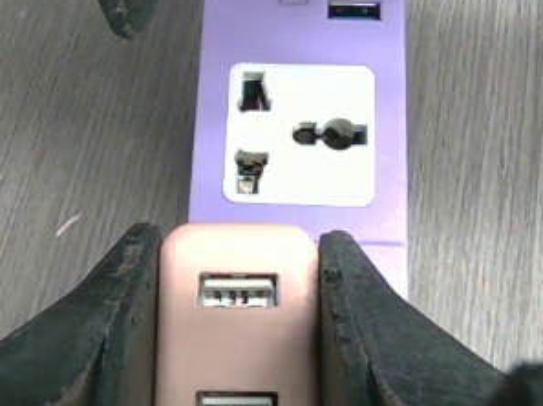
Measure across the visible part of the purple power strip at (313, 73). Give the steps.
Actual size ≈ 4.8 cm
Opposite edges: (200, 73), (404, 73)
Size in pixels = 404 − 200 = 204 px
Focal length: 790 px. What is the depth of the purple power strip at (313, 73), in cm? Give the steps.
Depth = focal length × actual size ÷ size in pixels = 790 × 4.8 ÷ 204 = 18.6 cm
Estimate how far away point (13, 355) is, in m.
0.09
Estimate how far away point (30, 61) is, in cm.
28.0
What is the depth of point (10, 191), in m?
0.26
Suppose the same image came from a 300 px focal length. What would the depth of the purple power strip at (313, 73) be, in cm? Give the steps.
Depth = focal length × actual size ÷ size in pixels = 300 × 4.8 ÷ 204 = 7.1 cm
